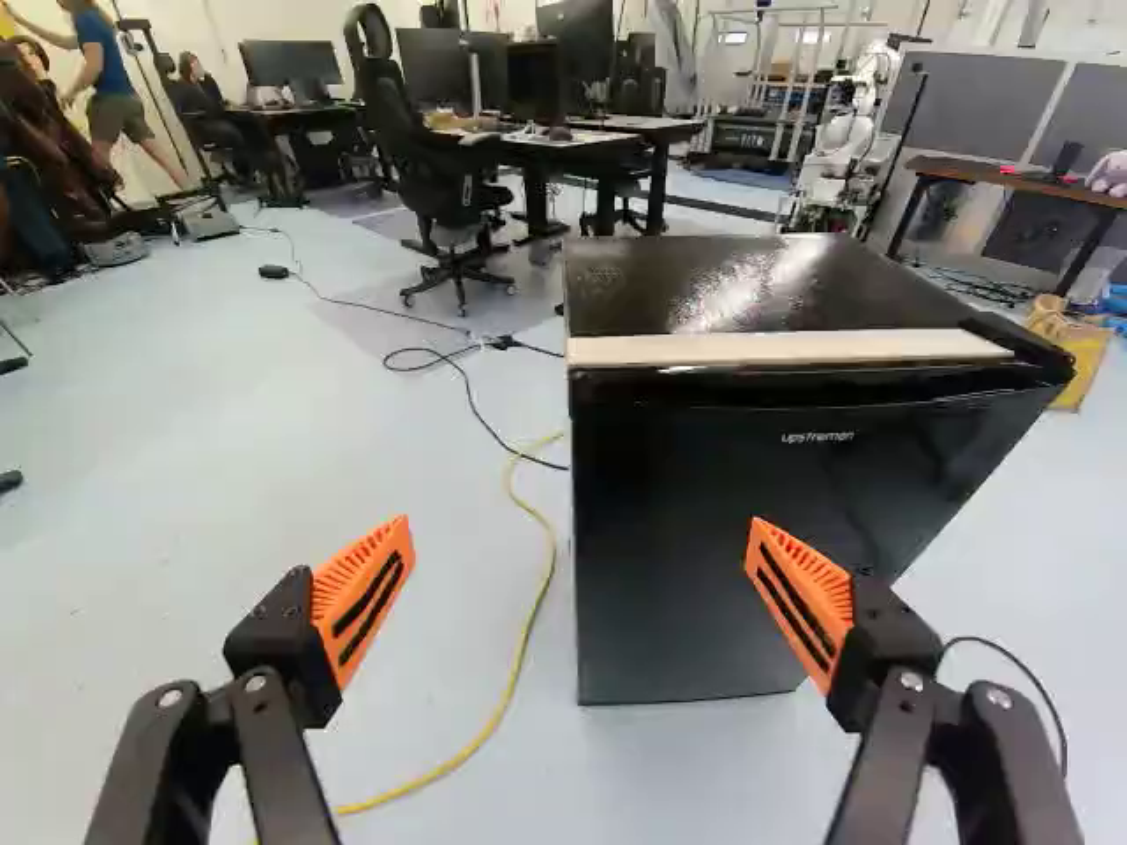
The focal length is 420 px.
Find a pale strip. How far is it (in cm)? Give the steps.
Position in the image: (793, 347)
Edge pixels: (565, 354), (993, 343)
Size in the image = √((993 − 565)² + (354 − 343)²) = 428 px
True size ≈ 41.7 cm
Depth = focal length × true size / size in the image = 420 × 41.7 / 428 = 40.9 cm
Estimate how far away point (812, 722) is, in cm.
84.0
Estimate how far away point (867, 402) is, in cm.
38.0
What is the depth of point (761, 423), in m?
0.39
